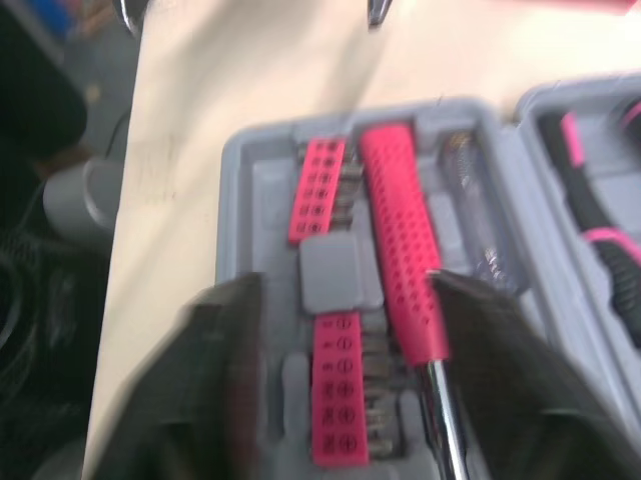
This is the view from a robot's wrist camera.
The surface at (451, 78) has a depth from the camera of 20.1 cm.
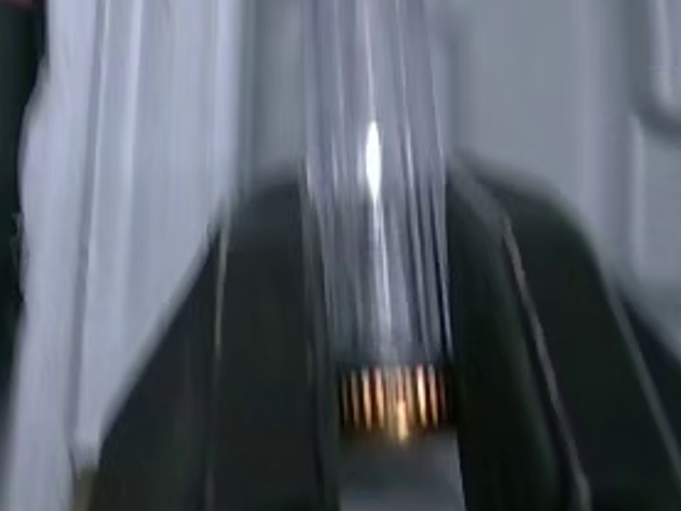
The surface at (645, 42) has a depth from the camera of 13.1 cm.
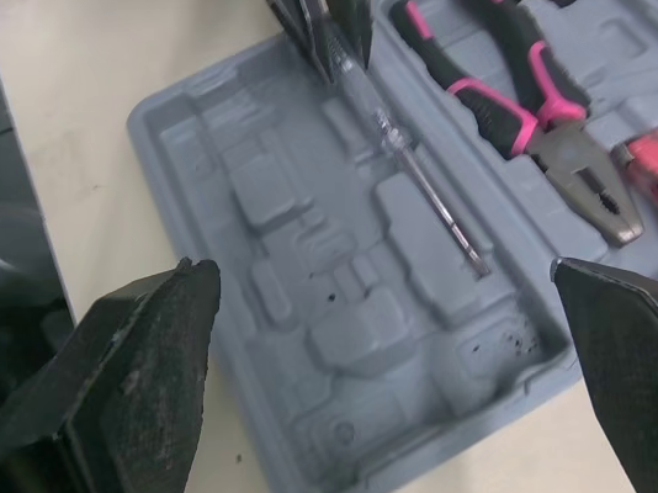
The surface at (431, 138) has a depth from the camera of 19.7 cm.
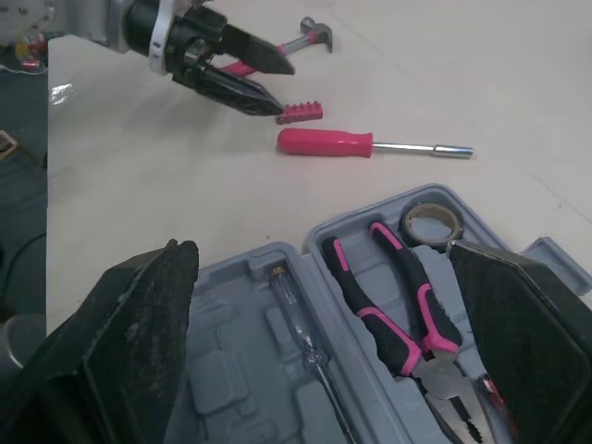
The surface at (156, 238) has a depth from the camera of 28.6 cm.
